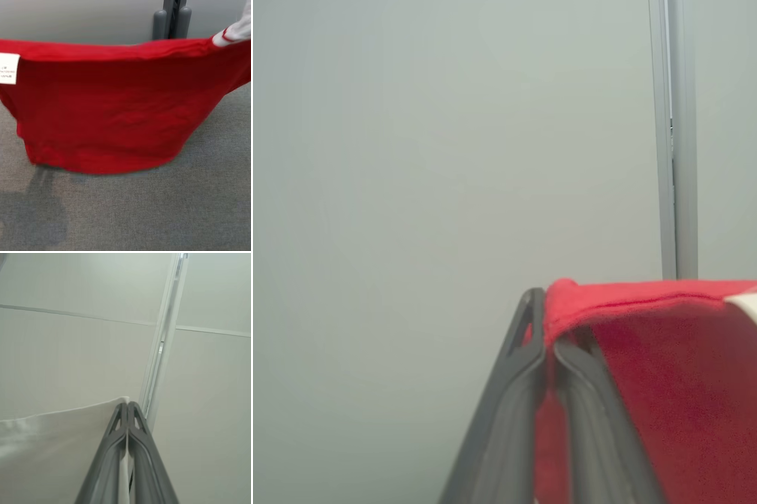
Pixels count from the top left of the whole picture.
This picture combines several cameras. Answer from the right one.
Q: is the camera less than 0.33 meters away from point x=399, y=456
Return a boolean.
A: false
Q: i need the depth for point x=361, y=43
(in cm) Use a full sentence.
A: Point x=361, y=43 lies at roughly 54.0 centimeters from the camera.
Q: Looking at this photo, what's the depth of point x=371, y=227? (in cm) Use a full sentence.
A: Looking through the camera, point x=371, y=227 is about 58.4 centimeters away.
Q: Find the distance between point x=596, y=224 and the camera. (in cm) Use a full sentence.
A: Point x=596, y=224 lies at roughly 62.0 centimeters from the camera.
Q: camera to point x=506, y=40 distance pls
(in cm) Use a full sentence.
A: From the lens, point x=506, y=40 is about 55.8 centimeters away.
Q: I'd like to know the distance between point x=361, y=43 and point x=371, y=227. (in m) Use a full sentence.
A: From point x=361, y=43 to point x=371, y=227 it is 0.252 meters.
